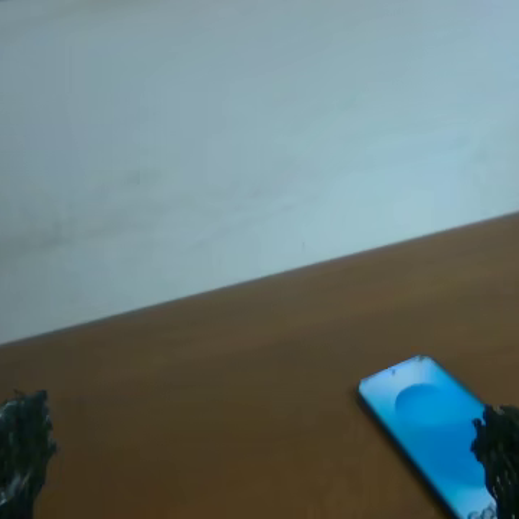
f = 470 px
1. How big is the gap between the gripper tips and the phone at (424, 408), in cm?
About 31.2 cm
